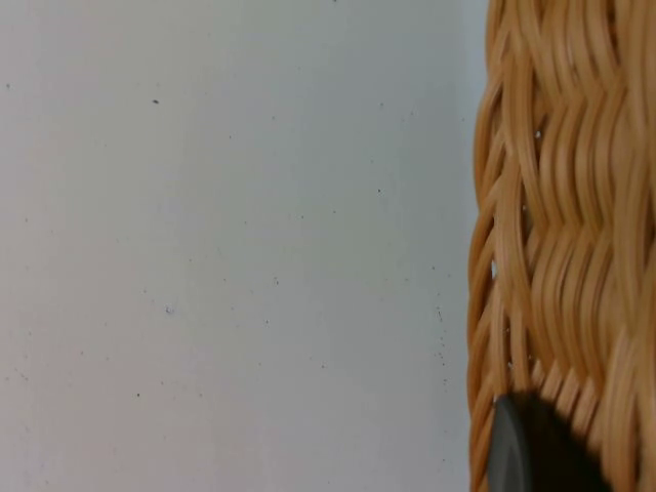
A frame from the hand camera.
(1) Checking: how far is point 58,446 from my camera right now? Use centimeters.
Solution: 24.2 cm
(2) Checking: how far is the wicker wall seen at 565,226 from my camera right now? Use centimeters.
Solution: 10.4 cm
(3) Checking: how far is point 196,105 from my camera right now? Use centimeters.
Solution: 26.4 cm
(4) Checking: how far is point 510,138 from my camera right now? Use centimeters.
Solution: 11.4 cm
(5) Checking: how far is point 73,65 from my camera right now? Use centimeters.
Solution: 24.3 cm
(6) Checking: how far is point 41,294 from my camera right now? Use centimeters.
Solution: 23.8 cm
